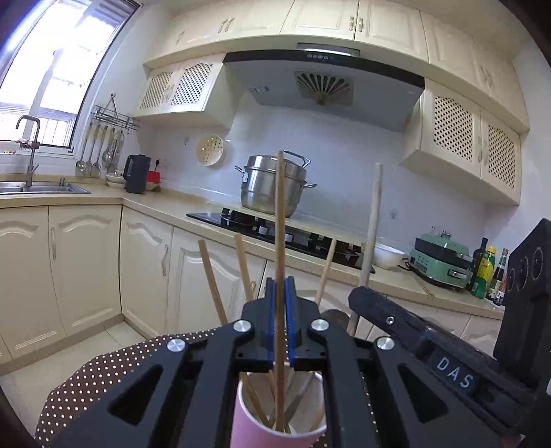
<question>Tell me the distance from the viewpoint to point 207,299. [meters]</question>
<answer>0.758 m</answer>
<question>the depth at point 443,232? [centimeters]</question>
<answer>98.2 cm</answer>
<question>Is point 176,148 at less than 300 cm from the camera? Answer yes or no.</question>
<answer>yes</answer>
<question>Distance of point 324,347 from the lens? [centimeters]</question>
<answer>6.9 cm</answer>
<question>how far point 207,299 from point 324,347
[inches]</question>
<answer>30.7 in</answer>
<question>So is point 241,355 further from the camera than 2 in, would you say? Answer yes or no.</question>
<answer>yes</answer>
